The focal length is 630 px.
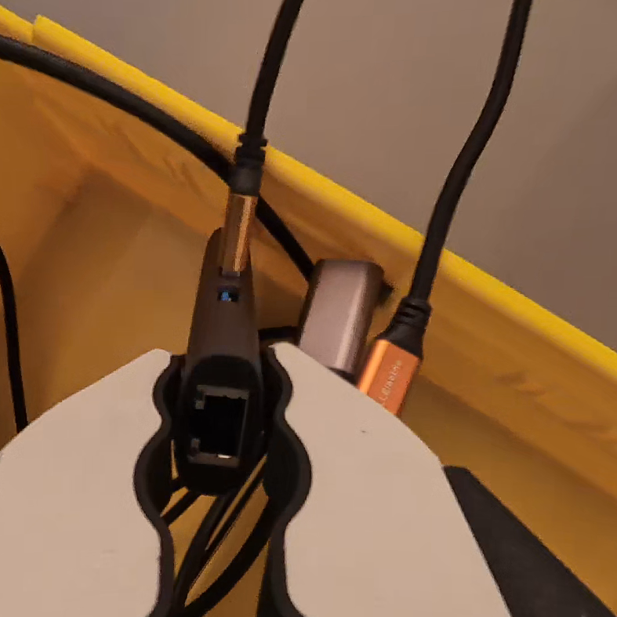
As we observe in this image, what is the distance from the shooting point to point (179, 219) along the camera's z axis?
0.254 metres

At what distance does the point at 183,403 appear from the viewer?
0.108m

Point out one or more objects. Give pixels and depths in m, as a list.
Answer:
- grey adapter [339,308]: 0.168 m
- small dark adapter hub [215,426]: 0.109 m
- yellow bin [535,377]: 0.174 m
- orange plug [383,377]: 0.135 m
- gold plug [239,226]: 0.137 m

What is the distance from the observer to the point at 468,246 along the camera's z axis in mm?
254

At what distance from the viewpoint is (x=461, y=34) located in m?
0.265

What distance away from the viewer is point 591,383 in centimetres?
15.8

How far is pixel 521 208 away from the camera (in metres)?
0.255

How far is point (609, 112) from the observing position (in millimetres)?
259
